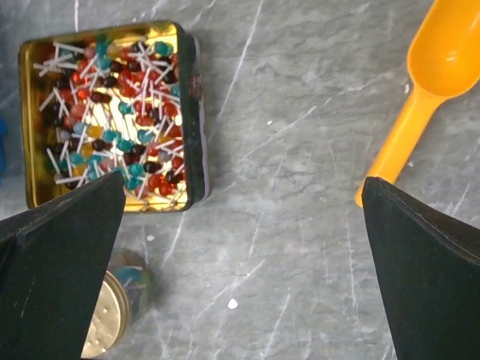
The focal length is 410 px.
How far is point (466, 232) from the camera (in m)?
0.091
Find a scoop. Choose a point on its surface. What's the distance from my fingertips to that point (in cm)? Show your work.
Where the fingertips would meet: at (241, 183), depth ≈ 14.9 cm
Scoop: at (454, 48), depth ≈ 32.0 cm
Ahead = object depth - fingertip depth = 32.0 - 14.9 = 17.1 cm
Right of the fingertips ≈ 16.0 cm
Down from the fingertips ≈ -8.3 cm
Straight-line distance = sqrt(ahead^2 + right^2 + down^2) = sqrt(17.1^2 + 16.0^2 + (-8.3)^2) = 24.8 cm
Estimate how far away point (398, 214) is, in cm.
11.0
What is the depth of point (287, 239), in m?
0.393
